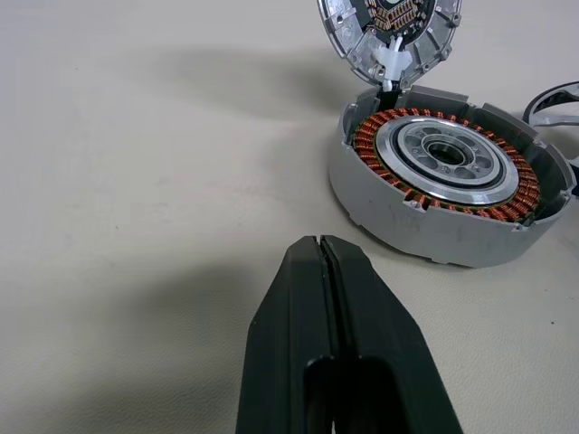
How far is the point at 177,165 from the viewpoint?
152 mm

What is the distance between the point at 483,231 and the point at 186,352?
0.325 ft

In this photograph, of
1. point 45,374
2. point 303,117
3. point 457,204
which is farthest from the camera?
point 303,117

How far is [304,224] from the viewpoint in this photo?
0.140 m

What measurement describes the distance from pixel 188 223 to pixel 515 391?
117mm

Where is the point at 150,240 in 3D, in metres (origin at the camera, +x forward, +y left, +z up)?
(0.124, 0.049, -0.008)

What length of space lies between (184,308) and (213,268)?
0.017 meters

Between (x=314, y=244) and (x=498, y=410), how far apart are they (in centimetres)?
7.0

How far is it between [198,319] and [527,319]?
0.110 meters

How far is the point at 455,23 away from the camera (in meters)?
0.180

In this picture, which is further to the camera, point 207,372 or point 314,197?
point 314,197

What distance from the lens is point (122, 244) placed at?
121 millimetres

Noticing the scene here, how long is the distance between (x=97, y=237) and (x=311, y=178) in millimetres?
88

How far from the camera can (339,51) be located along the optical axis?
0.152 meters

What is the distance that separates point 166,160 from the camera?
6.02 inches

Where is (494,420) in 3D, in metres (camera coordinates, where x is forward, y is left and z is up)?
(0.096, -0.055, -0.055)

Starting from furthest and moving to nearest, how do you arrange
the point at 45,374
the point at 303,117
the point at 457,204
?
the point at 303,117 > the point at 457,204 > the point at 45,374

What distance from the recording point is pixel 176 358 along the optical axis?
0.322 feet

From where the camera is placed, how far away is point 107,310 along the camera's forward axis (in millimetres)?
105

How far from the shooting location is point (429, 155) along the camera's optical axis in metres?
0.140

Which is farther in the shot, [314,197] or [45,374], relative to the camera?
[314,197]

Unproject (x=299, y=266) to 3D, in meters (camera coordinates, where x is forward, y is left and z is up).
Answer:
(0.076, -0.002, -0.010)

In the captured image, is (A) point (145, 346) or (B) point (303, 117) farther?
(B) point (303, 117)
